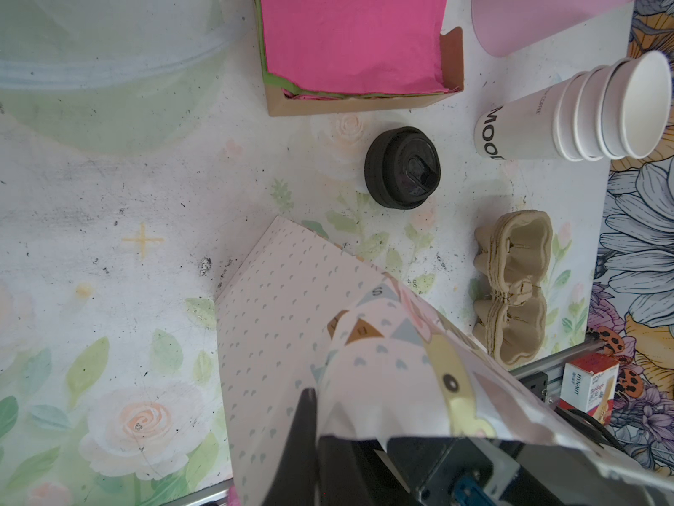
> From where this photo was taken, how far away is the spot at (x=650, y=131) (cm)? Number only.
29.8
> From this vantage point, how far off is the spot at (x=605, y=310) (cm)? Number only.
68.5
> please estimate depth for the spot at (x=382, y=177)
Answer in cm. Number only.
32.6
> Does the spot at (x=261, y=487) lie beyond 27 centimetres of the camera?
No
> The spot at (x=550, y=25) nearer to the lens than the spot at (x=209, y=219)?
No
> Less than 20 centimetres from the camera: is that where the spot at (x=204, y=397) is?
No
